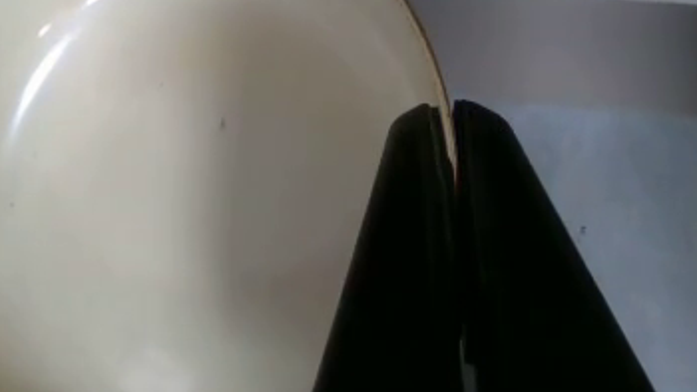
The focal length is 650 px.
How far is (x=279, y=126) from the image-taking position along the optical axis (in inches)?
6.06

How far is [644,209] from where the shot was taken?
0.656m

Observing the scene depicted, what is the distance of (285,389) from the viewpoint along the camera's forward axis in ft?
0.507

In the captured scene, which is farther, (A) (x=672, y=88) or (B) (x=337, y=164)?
(A) (x=672, y=88)

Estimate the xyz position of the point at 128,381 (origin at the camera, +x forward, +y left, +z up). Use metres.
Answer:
(0.163, 0.051, -0.043)

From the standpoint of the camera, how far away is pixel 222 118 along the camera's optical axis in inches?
6.30

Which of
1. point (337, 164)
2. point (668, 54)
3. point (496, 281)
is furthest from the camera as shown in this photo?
point (668, 54)

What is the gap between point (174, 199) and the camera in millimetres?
165

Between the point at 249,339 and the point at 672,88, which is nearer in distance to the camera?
the point at 249,339

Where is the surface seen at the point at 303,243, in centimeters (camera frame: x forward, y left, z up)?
(15.4, 1.0, -1.1)

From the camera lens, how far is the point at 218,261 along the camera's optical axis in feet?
0.530

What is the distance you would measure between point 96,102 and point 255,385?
0.262ft

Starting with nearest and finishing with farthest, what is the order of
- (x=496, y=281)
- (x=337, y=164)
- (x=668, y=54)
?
(x=496, y=281), (x=337, y=164), (x=668, y=54)

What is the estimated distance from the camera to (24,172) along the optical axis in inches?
6.65

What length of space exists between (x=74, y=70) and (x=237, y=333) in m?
0.077

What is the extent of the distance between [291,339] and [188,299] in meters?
0.028

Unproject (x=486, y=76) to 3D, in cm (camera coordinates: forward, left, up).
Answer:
(59.9, -13.1, 11.3)

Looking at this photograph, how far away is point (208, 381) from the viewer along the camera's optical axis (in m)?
0.160

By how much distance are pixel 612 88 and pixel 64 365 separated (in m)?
0.515

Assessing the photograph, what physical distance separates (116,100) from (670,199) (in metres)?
0.618

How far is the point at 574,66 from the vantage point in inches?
22.44

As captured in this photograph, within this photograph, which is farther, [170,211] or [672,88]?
[672,88]

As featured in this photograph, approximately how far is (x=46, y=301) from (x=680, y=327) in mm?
631
